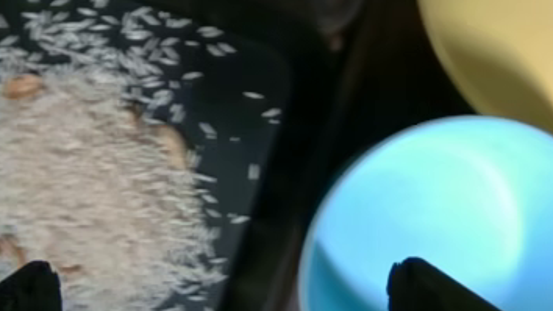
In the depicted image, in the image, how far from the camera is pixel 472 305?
7.8 cm

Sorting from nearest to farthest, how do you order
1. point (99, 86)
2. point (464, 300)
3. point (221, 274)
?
point (464, 300), point (99, 86), point (221, 274)

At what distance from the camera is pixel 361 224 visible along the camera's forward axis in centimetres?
23.5

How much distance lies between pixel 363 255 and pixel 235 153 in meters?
0.074

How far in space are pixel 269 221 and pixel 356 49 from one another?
3.35 inches

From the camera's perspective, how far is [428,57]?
0.230m

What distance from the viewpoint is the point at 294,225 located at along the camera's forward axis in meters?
0.232

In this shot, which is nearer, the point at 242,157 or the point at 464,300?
the point at 464,300

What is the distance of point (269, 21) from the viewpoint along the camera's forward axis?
21.5 cm

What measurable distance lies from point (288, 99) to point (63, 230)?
11.3cm

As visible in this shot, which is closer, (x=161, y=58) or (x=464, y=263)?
(x=161, y=58)

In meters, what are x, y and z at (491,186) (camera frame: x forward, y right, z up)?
(0.240, 0.095, -0.013)

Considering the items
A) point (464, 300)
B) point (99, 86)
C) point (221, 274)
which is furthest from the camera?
point (221, 274)

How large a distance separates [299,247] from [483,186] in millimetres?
87

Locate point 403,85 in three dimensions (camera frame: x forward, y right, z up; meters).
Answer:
(0.230, 0.056, 0.032)

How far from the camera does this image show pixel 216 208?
22.6 centimetres

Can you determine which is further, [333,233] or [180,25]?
[333,233]

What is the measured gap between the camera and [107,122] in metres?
0.211

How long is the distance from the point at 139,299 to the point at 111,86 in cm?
9.5

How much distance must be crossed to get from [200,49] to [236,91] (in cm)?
2.4

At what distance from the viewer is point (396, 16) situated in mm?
225

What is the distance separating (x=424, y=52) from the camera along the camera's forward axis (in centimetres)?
22.9

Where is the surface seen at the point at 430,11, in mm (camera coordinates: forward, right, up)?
(214, 63, 60)
